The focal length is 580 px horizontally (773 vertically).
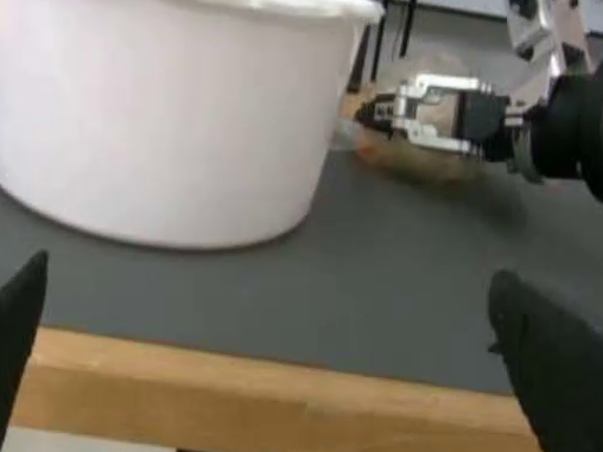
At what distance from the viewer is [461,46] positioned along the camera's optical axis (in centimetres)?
321.6

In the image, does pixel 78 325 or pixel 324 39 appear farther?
pixel 324 39

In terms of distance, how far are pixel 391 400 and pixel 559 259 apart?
204 mm

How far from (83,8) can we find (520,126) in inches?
11.40

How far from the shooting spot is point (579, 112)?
14.56 inches

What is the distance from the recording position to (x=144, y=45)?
233 mm

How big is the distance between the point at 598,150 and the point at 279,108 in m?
0.20

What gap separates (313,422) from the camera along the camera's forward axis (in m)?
0.22

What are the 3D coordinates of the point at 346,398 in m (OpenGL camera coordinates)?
(0.017, -0.049, -0.222)

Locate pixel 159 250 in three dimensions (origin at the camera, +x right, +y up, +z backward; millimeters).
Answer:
(-70, -9, -279)

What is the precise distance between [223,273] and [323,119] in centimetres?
7.9

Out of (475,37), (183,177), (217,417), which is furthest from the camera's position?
(475,37)

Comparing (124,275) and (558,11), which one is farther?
(558,11)

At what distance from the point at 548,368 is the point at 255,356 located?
0.430 feet

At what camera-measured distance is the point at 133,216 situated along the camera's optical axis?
0.869 feet

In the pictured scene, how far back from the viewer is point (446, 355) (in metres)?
0.26

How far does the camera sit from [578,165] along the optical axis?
37.9cm

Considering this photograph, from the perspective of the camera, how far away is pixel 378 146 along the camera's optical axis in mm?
485

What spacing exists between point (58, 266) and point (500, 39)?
3278mm

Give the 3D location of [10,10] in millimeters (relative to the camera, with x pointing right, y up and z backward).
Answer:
(-122, 69, -234)

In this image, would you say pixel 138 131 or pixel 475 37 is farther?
pixel 475 37

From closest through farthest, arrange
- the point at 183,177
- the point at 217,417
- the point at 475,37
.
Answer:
the point at 217,417, the point at 183,177, the point at 475,37

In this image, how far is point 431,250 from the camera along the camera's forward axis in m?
0.35
